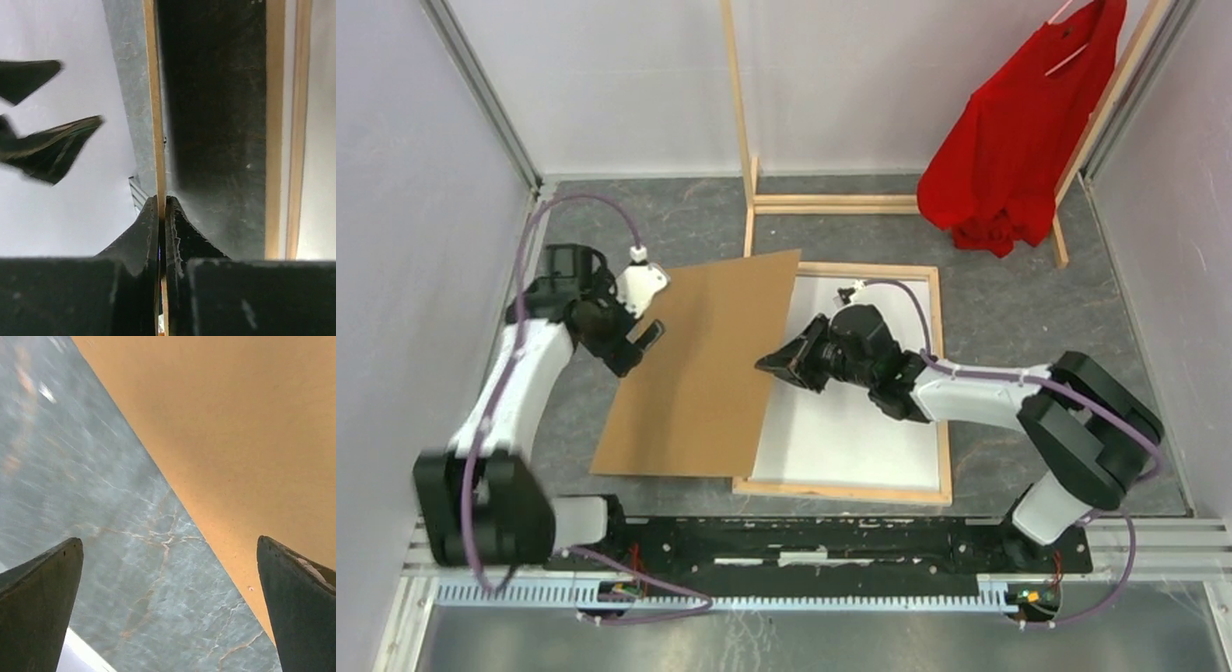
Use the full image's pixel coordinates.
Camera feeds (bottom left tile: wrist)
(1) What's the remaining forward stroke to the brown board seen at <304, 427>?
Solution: 9.7cm
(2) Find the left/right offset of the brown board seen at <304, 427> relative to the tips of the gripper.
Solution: right 9.7cm
